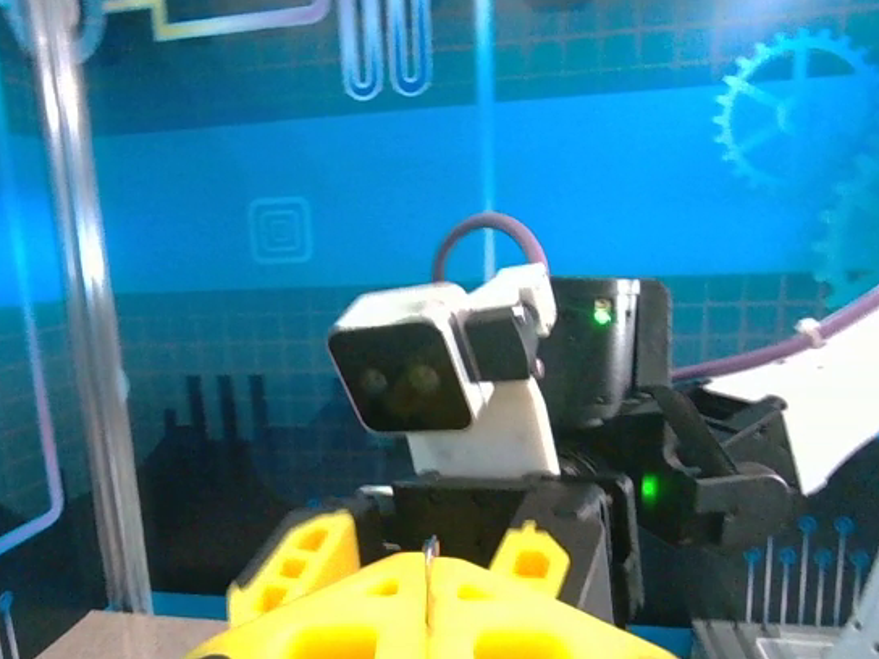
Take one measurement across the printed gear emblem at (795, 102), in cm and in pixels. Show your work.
Physical size: about 13.4 cm
Edges: (769, 45), (825, 169)
Apparent size = sqrt((825 - 769)^2 + (169 - 45)^2) = 136 px
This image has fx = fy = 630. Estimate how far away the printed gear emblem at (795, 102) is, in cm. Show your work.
Depth = focal length * physical size / apparent size = 630 * 13.4 / 136 = 62.1 cm
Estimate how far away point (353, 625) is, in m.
0.07
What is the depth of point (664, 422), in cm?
27.2
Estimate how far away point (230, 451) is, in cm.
80.5
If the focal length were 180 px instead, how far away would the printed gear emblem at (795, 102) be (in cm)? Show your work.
Depth = focal length * physical size / apparent size = 180 * 13.4 / 136 = 17.7 cm
